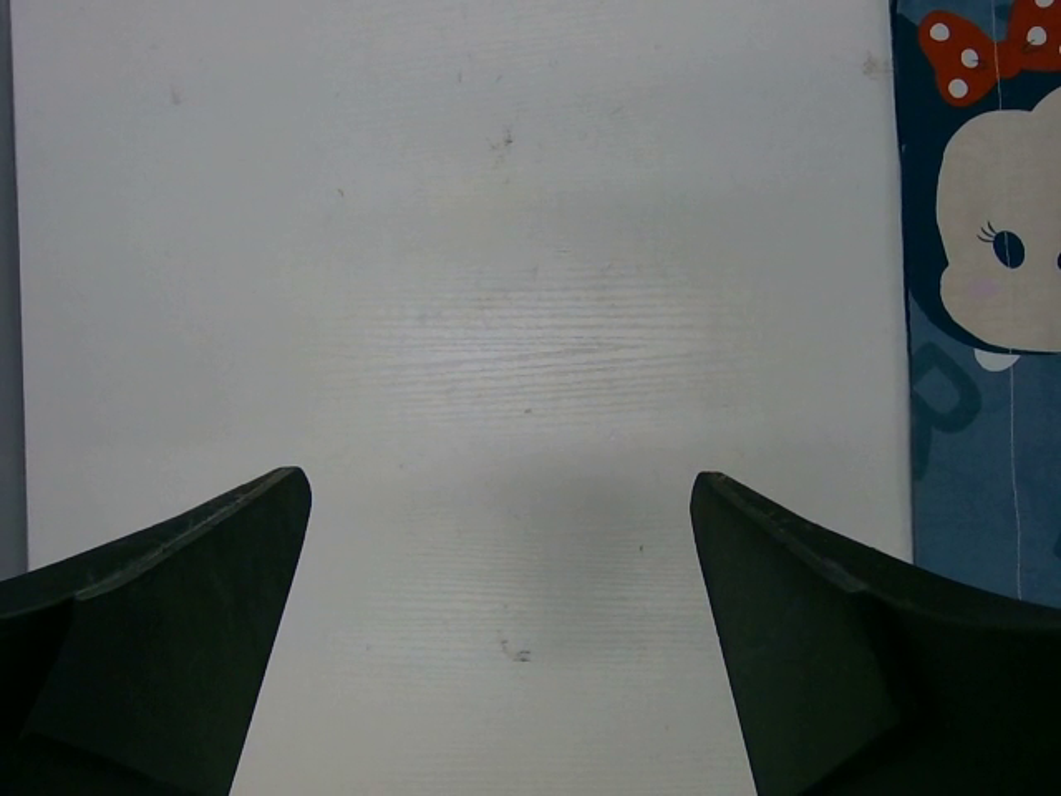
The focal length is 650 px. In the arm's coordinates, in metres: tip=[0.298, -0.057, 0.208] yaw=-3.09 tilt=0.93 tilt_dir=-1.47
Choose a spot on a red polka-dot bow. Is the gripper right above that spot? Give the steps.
Red polka-dot bow: pixel (970, 65)
Going straight down, the gripper lands at: (539, 456)
Gap right in the image ≈ 0.215 m
Gap up in the image ≈ 0.197 m
Image right, in the arm's axes = (cos(yaw), sin(yaw)) = (cos(-3.09), sin(-3.09)) = (-0.999, -0.052)
Image up, in the arm's axes = (-sin(yaw), cos(yaw)) = (0.052, -0.999)
Move = gap right × image right + gap up × image up = 0.215 × (-0.999, -0.052) + 0.197 × (0.052, -0.999) = (-0.205, -0.208) m
Target = tip + move = (0.298, -0.057) + (-0.205, -0.208) = (0.093, -0.265) m
Length of the move = √((-0.205)² + (-0.208)²) = 0.292 m
Lined up (within 0.02 m)? 0.292 ≥ 0.02, so no
